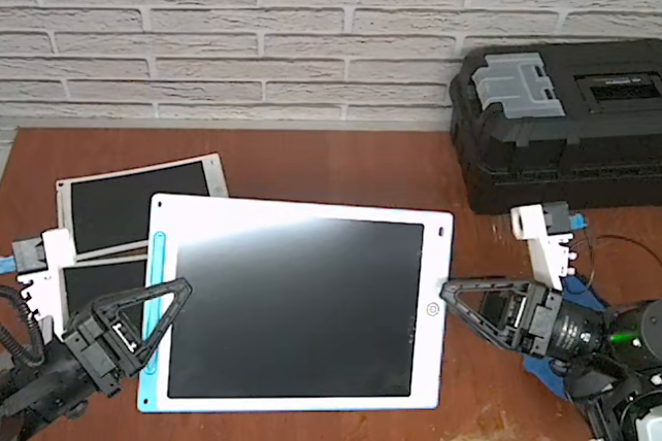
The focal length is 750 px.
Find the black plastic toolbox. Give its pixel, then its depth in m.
(630, 124), 1.030 m
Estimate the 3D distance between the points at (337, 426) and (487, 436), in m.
0.181
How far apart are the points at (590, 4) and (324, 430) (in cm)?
72.1
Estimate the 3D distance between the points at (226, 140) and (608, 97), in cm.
58.2
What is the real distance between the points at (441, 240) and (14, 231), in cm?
67.9
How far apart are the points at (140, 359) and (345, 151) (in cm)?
64.8
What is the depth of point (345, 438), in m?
0.907
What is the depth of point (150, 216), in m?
0.637
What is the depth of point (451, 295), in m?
0.676
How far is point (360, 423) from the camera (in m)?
0.916
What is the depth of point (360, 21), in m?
1.123
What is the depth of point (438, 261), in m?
0.712
